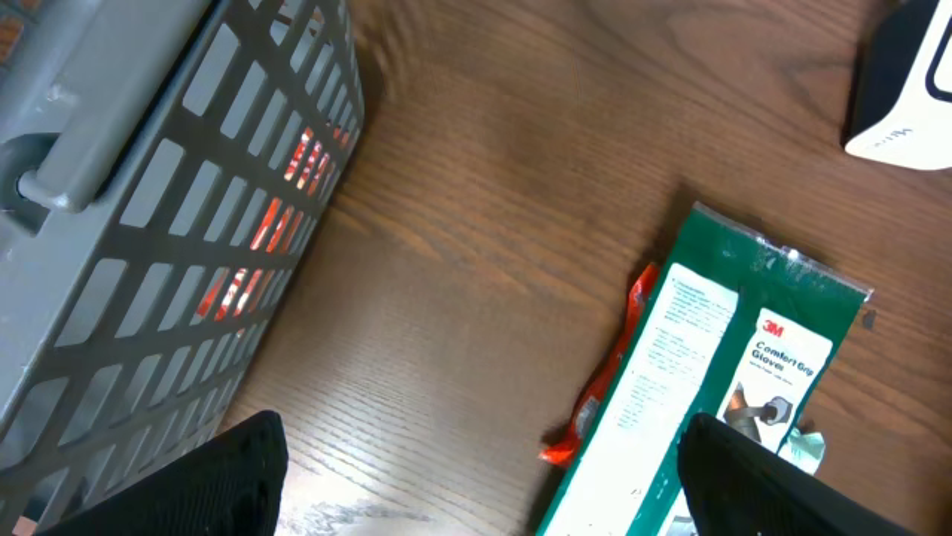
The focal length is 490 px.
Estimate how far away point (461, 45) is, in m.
0.381
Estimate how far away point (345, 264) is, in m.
0.367
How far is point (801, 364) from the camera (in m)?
0.332
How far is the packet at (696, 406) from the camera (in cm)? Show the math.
Actual size ≈ 12.3 cm
Edge pixels: (622, 370), (779, 446)
Apparent size = √((779 - 622)² + (446 - 370)²) = 174 px
Distance = focal length × actual size / apparent size = 490 × 12.3 / 174 = 34.6 cm
